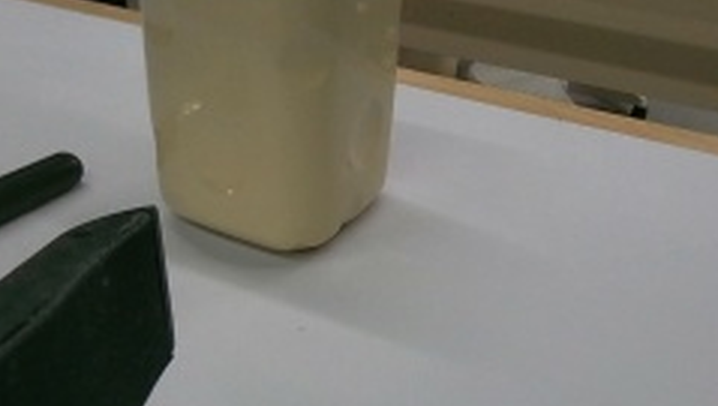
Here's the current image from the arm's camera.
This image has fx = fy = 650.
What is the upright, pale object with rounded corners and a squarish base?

It appears to be a bottle or similar container, with its top out of view.

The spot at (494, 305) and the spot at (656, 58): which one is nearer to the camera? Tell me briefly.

The closer one is the spot at (494, 305).

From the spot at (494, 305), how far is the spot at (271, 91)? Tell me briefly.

Looks like 0.115 m.

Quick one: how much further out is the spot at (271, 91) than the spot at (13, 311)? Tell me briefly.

The spot at (271, 91) sits 0.162 m further back.

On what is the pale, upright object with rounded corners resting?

It is resting on a flat white surface.

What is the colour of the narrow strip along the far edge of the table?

Light brown

